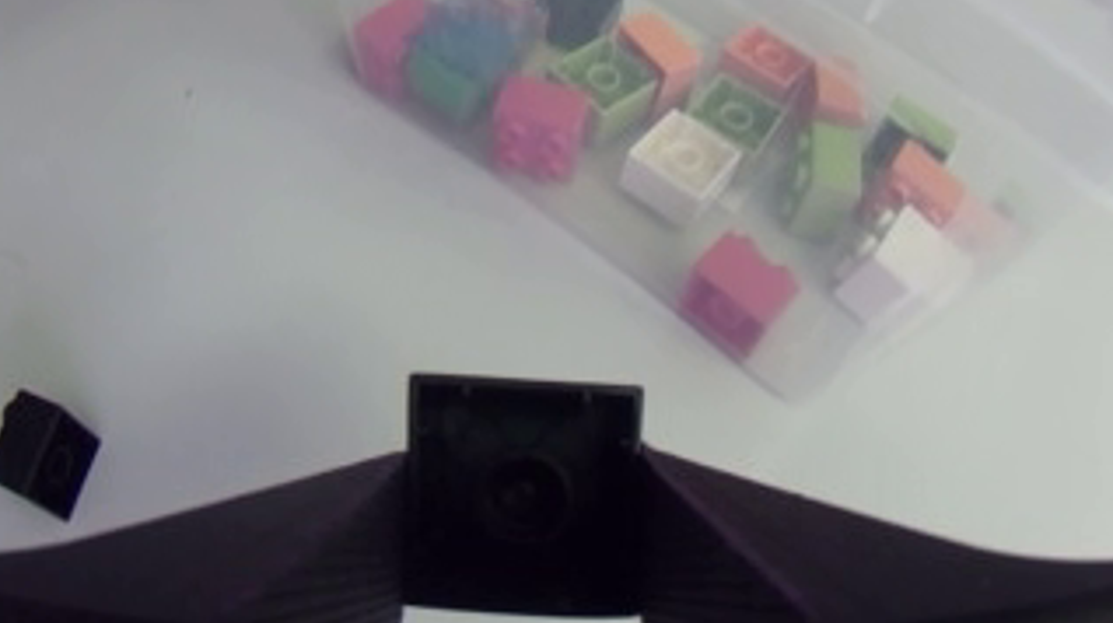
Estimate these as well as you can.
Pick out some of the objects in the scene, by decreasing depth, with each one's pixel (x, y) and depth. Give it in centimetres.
green toy block: [453, 96]; 27.7 cm
pink toy block: [537, 124]; 25.2 cm
pink toy block: [733, 292]; 24.0 cm
white toy block: [680, 166]; 21.4 cm
green toy block: [621, 89]; 20.7 cm
pink toy block: [649, 36]; 18.2 cm
green toy block: [729, 106]; 18.1 cm
green toy block: [820, 194]; 18.0 cm
white toy block: [901, 264]; 17.6 cm
pink toy block: [757, 57]; 16.2 cm
pink toy block: [838, 99]; 15.4 cm
pink toy block: [985, 229]; 14.9 cm
green toy block: [904, 120]; 14.4 cm

